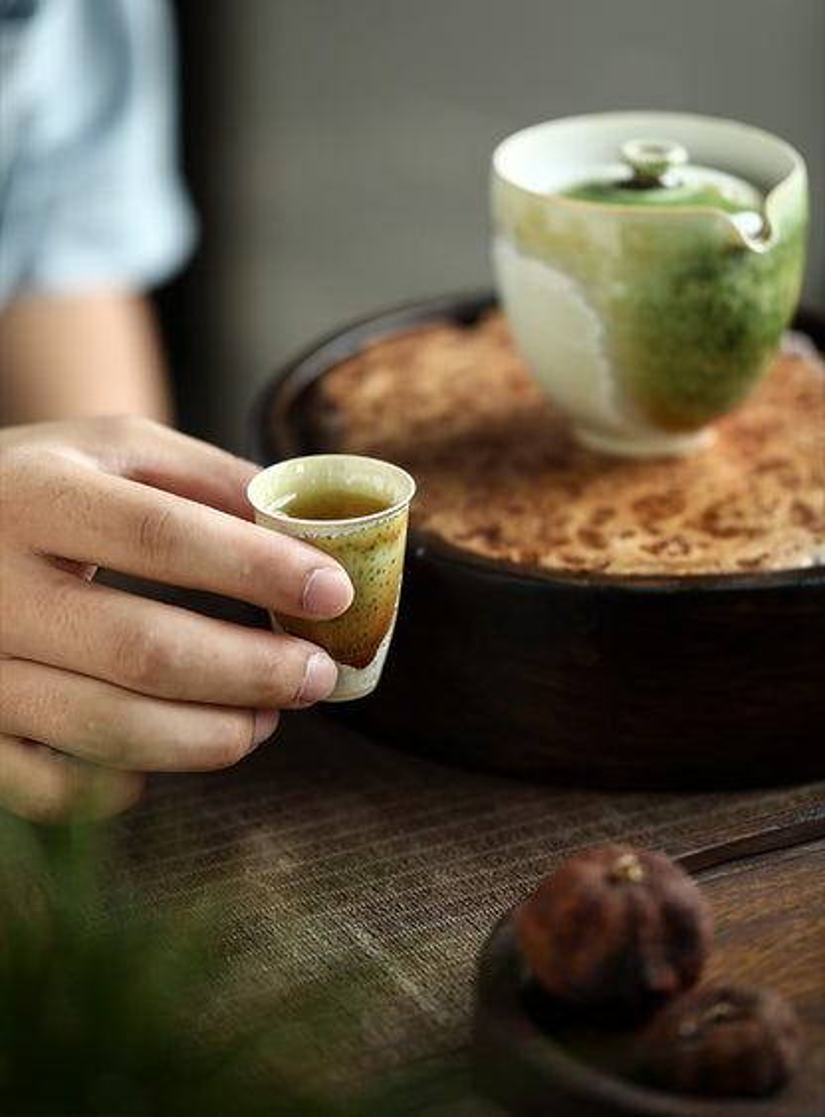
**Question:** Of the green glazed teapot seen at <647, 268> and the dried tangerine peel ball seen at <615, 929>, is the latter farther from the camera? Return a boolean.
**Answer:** False

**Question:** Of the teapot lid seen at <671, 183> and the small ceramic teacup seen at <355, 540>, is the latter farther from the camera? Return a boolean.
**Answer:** False

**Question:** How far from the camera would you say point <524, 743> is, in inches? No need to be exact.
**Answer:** 22 inches

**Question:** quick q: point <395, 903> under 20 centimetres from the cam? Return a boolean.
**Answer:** False

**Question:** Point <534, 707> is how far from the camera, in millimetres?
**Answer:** 557 millimetres

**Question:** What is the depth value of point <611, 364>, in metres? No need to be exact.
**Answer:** 0.60 metres

